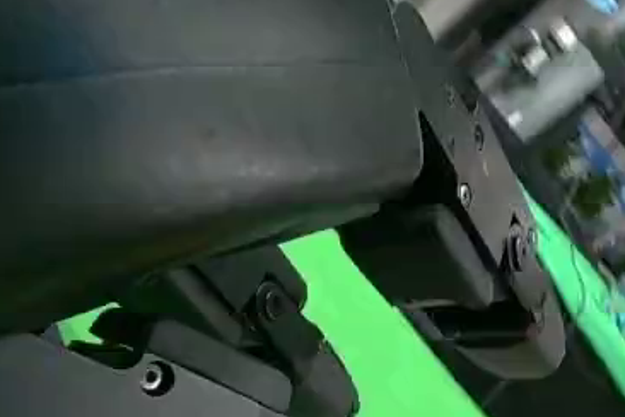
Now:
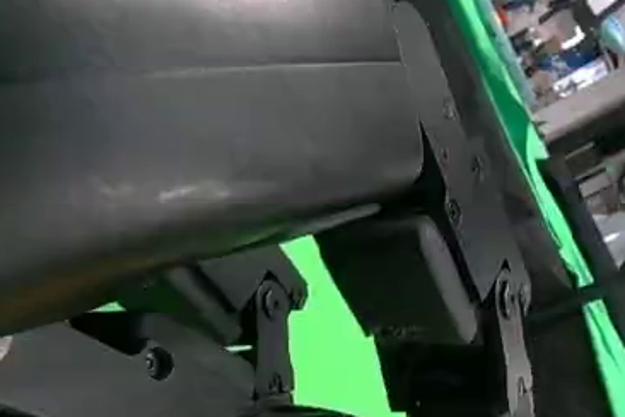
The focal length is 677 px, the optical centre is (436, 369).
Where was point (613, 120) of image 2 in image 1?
[491, 2]
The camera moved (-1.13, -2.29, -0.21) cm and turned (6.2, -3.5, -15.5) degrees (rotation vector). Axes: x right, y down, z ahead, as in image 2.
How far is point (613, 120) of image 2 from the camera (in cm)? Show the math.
In image 1: (491, 2)
Lens distortion: too large to triangulate
Depth by eye ≈ 560.5 cm
